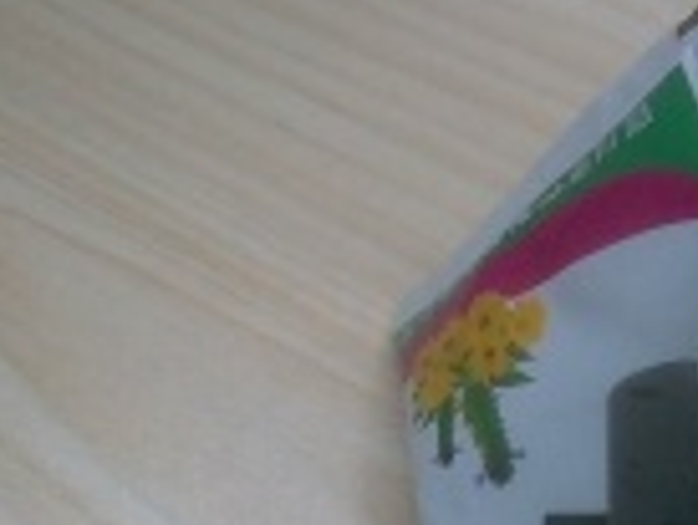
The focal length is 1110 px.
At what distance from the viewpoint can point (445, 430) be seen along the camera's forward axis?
0.13 metres

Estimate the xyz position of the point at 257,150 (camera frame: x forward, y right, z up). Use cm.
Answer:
(19.2, -1.3, 1.8)

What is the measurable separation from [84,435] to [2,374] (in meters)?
0.02

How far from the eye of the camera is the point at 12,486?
151 millimetres

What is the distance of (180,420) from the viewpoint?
0.16m

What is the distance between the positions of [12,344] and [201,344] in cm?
2.5

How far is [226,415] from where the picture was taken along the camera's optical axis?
15.6 cm

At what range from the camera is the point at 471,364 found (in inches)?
5.00

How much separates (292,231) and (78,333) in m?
0.03

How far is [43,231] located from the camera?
180mm

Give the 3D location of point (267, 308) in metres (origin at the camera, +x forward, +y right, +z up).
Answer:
(0.169, -0.011, -0.007)

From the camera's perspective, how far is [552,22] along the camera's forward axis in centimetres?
21.6

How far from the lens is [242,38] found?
0.21 metres

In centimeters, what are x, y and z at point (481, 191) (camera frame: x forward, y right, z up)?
(18.5, 2.2, 1.2)

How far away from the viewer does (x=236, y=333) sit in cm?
16.6
